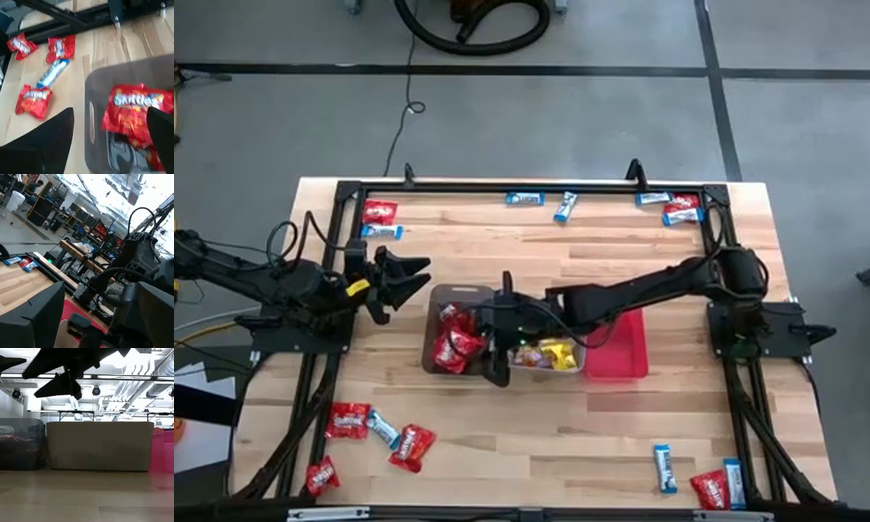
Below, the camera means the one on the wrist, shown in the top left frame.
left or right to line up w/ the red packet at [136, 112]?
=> Right
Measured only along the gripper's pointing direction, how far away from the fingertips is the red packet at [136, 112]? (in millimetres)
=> ~80 mm
